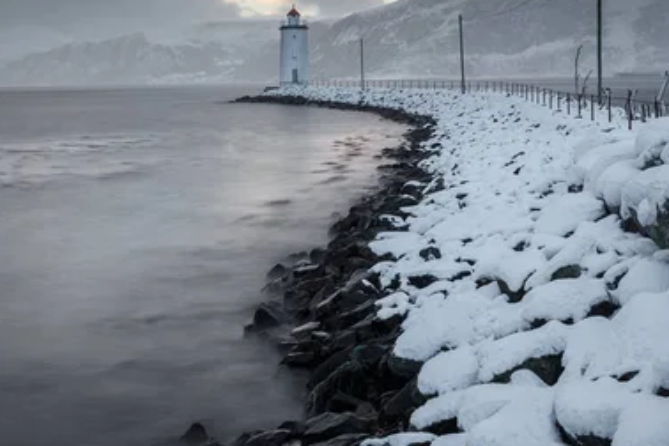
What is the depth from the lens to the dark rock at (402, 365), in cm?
839.1
